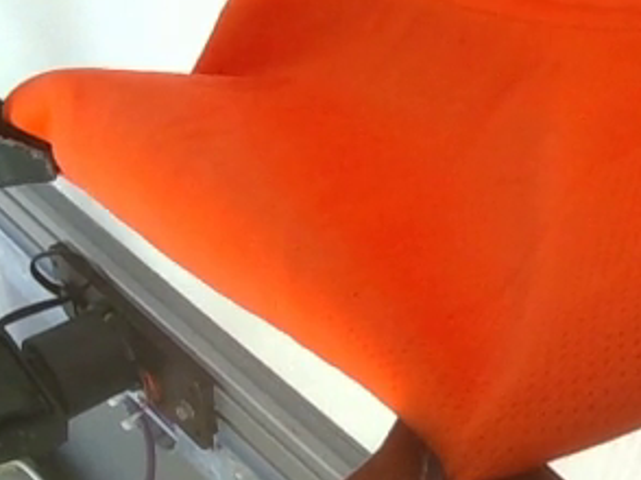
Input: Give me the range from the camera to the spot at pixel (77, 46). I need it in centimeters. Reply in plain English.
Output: Seen from the camera, the spot at pixel (77, 46) lies at a depth of 52.2 cm.
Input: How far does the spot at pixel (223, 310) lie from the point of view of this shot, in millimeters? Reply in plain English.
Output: Along the camera's viewing axis, the spot at pixel (223, 310) is 509 mm out.
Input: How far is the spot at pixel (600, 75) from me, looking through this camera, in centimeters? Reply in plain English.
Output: Along the camera's viewing axis, the spot at pixel (600, 75) is 19.5 cm out.
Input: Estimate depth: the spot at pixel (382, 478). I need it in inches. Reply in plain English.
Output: Looking through the camera, the spot at pixel (382, 478) is about 3.8 in away.
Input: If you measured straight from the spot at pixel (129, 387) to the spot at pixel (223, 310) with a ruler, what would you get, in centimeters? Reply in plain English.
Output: The 3D distance between the spot at pixel (129, 387) and the spot at pixel (223, 310) comes to 14.8 cm.
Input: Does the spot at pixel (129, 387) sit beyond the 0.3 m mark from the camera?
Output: yep
